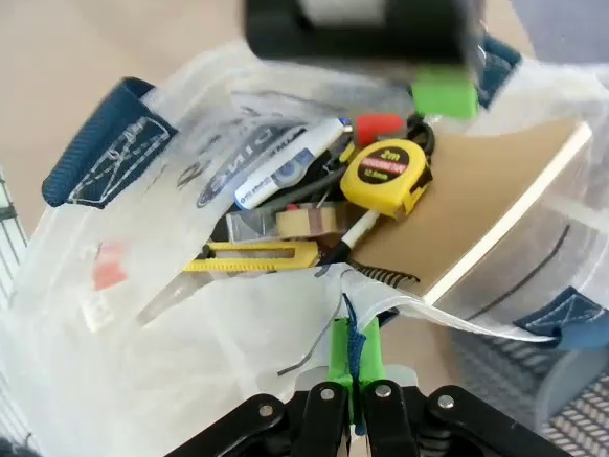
Point (379, 413) is at a depth of 9.1 cm.
Point (396, 340) sits 35.7 cm from the camera.
By my estimate, point (536, 18) is 34.3 cm from the camera.
The distance from the camera to point (218, 348) is 32.6 cm.
The distance from the camera to point (114, 31) is 33.3 cm.
